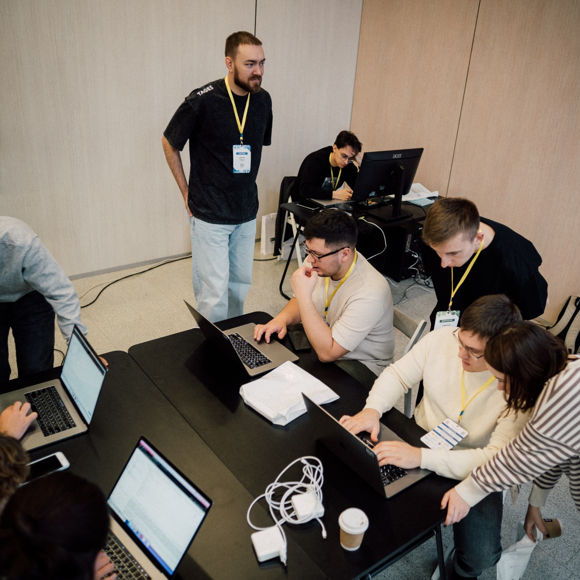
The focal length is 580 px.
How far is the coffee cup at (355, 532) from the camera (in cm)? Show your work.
Edges: (353, 507), (353, 550)
Physical size ≈ 12.0 cm
Size in the image = 550 - 507 = 43 px
Distance from the camera = focal length · physical size / size in the image = 580 · 12.0 / 43 = 161.9 cm
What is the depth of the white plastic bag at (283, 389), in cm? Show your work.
Edges: (240, 389), (339, 397)
Physical size ≈ 37.9 cm
Size in the image = √((339 - 240)² + (397 - 389)²) = 99 px
Distance from the camera = focal length · physical size / size in the image = 580 · 37.9 / 99 = 222.0 cm
